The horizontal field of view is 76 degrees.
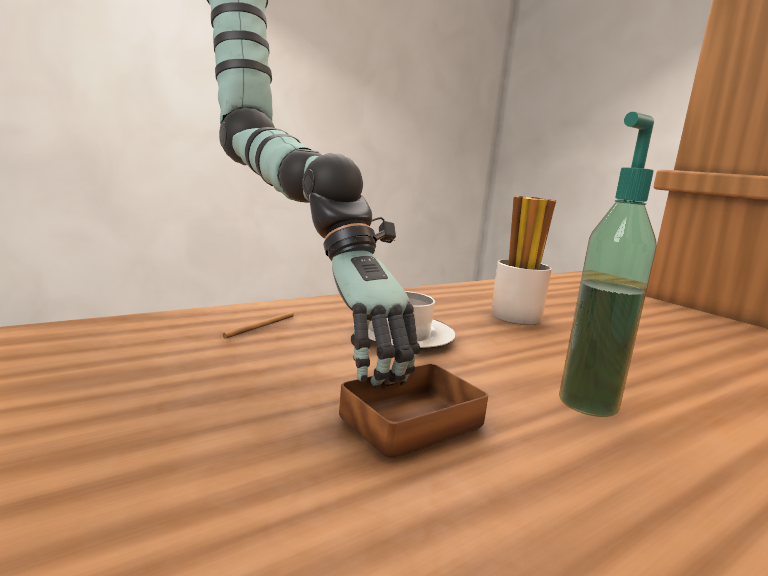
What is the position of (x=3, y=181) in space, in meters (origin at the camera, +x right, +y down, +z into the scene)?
(-1.572, -0.440, 2.040)

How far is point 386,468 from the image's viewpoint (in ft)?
1.542

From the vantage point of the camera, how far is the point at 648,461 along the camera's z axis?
1.716ft

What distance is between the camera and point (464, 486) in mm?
454

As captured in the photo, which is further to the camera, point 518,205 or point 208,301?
point 208,301

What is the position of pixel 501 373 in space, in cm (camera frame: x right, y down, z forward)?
(17.1, 12.4, 71.7)

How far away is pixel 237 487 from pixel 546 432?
1.118 ft

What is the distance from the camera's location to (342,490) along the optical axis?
0.433 m

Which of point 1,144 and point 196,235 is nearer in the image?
point 1,144

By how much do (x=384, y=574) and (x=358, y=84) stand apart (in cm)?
288.6

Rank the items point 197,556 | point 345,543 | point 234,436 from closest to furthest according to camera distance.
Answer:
point 197,556 < point 345,543 < point 234,436

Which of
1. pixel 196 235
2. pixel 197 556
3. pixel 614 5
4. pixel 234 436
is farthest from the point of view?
pixel 614 5

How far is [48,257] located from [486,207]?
280.0 centimetres

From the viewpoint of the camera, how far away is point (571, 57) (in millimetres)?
3105

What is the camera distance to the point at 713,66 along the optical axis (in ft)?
3.739

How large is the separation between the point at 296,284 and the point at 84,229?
1.130 meters

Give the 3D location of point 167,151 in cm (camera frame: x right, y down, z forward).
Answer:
(-104.0, -65.6, 237.3)

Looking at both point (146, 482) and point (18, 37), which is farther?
point (18, 37)

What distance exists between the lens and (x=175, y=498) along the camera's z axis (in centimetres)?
40.5

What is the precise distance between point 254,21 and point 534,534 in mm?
868

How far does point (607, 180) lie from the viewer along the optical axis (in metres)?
2.977

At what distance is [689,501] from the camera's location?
462 millimetres

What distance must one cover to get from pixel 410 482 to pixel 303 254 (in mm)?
2570
